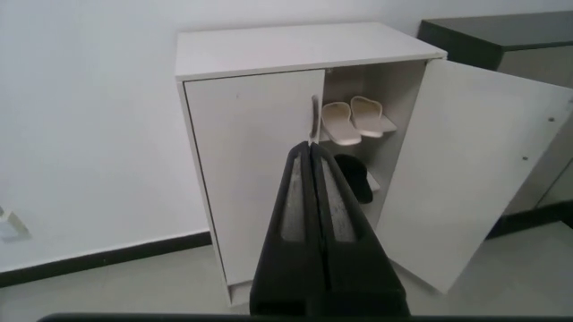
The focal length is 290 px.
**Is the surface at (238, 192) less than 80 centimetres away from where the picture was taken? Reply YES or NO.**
YES

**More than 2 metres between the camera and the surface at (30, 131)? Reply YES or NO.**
NO

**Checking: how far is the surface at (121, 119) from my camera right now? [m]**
0.718 metres

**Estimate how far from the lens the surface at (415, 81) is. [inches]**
24.3 inches

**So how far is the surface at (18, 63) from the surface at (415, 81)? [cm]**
81.7 centimetres

